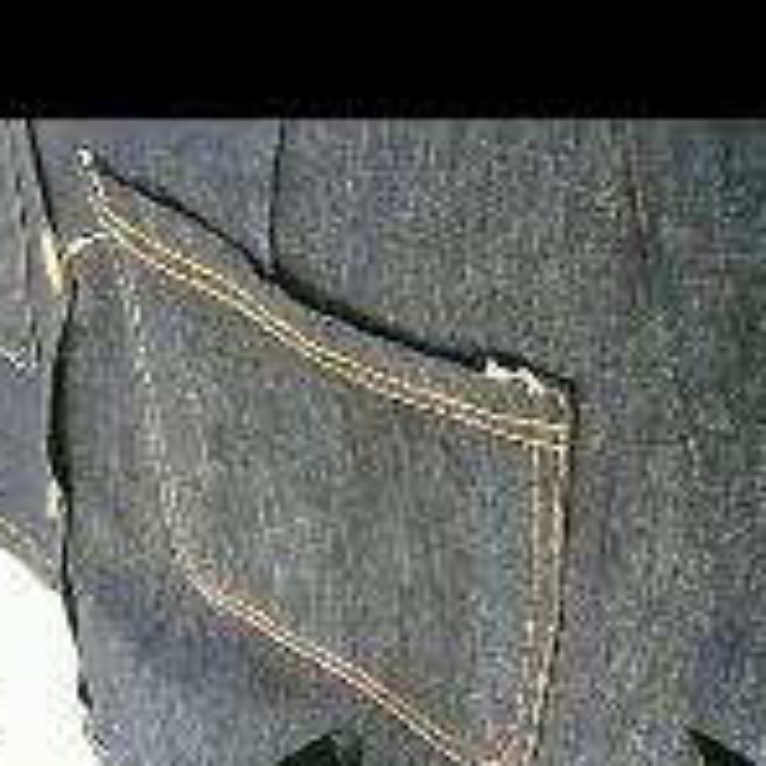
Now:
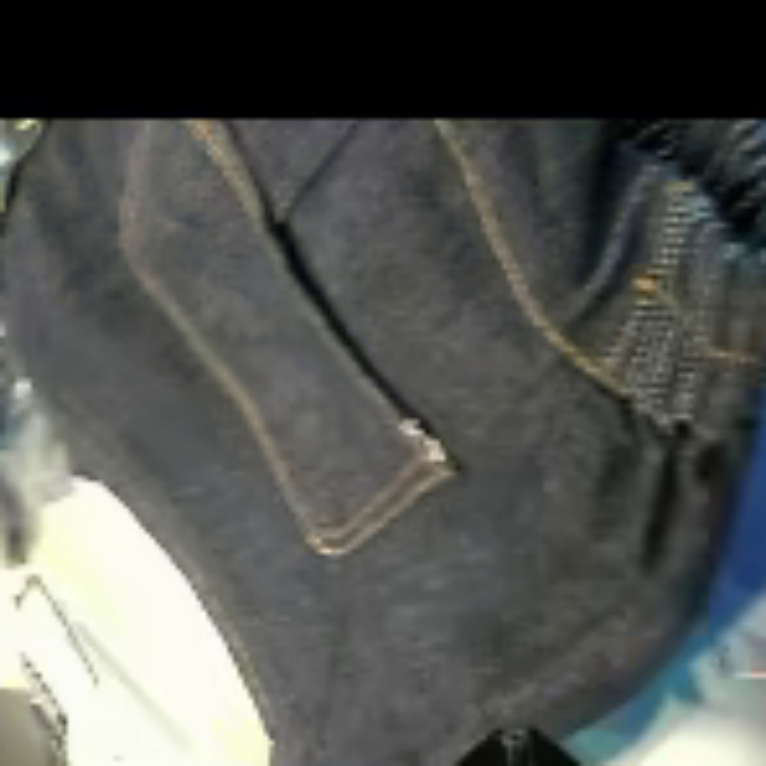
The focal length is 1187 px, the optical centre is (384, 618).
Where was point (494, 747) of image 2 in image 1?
on the gripper
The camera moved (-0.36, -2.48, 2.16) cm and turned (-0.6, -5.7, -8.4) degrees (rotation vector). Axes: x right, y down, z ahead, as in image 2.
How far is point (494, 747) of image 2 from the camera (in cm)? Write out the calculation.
Same point in image 1: it moves with the camera, so can't triangulate
Depth ≈ 15.9 cm
